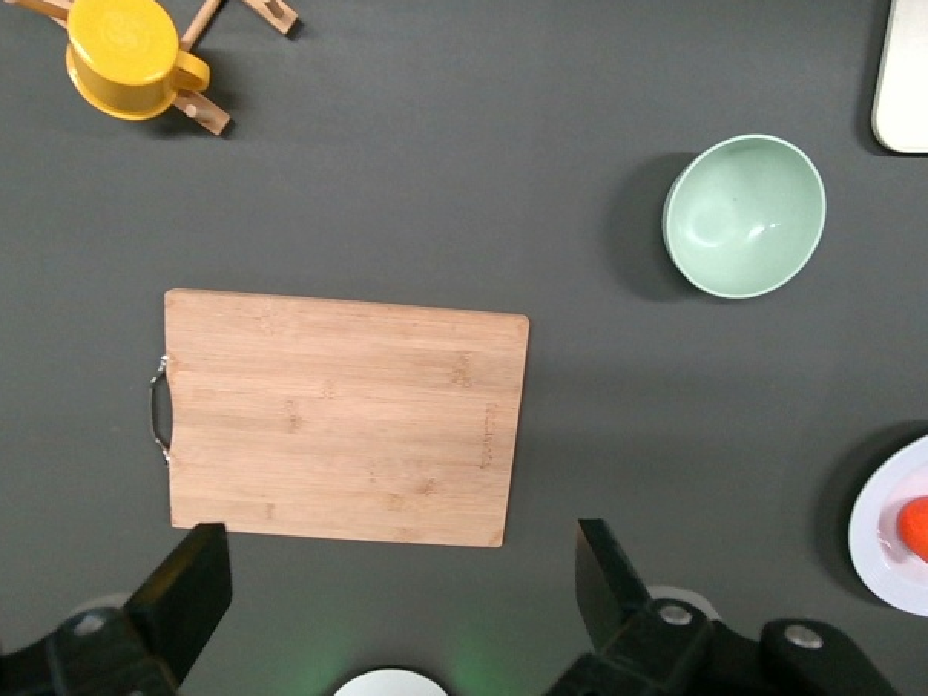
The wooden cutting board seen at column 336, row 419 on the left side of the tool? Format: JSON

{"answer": true}

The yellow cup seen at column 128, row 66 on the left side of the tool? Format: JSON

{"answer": true}

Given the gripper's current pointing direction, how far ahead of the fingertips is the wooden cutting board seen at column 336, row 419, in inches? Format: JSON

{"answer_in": 15.7}

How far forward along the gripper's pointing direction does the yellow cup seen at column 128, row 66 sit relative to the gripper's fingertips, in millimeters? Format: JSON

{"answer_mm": 261}

